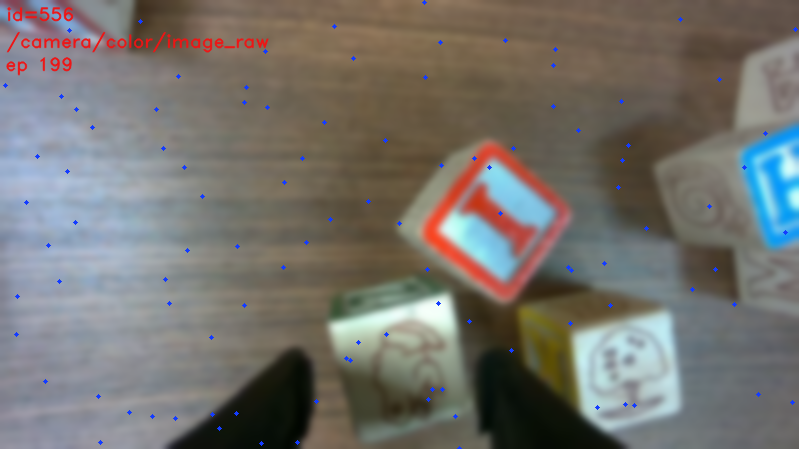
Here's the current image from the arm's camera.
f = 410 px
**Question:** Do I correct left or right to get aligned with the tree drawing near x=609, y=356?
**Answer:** right

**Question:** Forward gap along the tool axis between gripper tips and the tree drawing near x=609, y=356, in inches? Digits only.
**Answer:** 0.3

